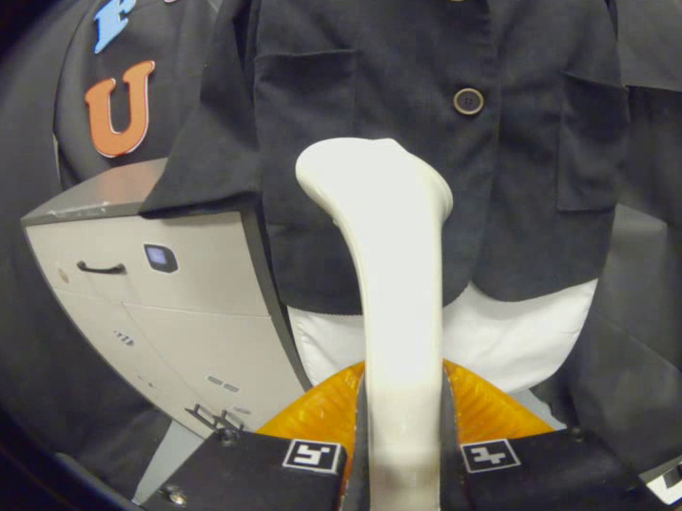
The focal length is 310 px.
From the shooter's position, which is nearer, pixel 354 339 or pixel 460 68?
pixel 460 68

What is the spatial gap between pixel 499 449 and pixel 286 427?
6.6 centimetres

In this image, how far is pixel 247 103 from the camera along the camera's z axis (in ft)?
0.85

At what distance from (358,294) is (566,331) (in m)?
0.25

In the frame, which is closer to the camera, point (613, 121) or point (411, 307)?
point (411, 307)

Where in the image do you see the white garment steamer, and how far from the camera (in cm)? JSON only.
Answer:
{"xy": [391, 274], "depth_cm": 11.8}

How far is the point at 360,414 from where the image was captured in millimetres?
94

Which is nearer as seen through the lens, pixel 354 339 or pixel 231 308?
pixel 354 339

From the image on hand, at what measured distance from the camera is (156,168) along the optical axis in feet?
1.45

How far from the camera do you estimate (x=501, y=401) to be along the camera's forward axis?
88mm

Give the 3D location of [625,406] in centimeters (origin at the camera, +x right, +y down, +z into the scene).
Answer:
(84.8, 59.6, 52.2)

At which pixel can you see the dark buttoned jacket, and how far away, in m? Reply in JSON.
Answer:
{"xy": [410, 85], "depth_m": 0.186}

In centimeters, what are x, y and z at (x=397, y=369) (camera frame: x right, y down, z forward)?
(1.9, 4.9, 10.6)

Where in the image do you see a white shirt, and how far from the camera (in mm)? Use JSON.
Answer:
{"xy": [515, 331], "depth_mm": 272}

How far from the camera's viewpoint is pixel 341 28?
168 mm

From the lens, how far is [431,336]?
111mm

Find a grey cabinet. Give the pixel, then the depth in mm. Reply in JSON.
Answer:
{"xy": [172, 303], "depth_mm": 358}

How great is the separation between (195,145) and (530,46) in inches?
12.99

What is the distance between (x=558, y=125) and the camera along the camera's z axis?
186 millimetres

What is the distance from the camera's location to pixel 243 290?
0.33 meters

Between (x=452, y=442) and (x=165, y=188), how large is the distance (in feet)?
0.96
